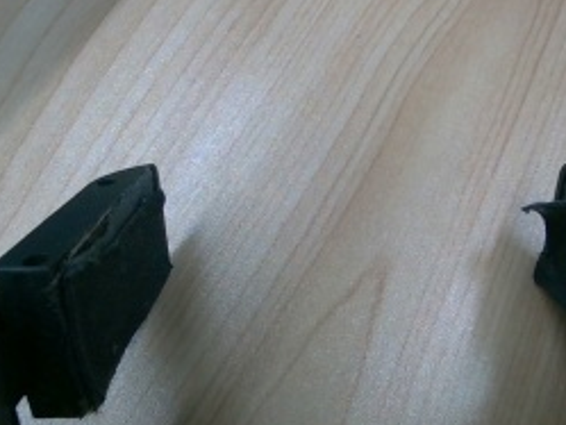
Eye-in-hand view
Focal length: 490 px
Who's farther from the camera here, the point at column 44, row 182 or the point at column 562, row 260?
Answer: The point at column 44, row 182.
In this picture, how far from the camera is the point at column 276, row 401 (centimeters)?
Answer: ~9.1 centimeters.
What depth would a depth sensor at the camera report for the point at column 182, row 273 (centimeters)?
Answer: ~10.2 centimeters.
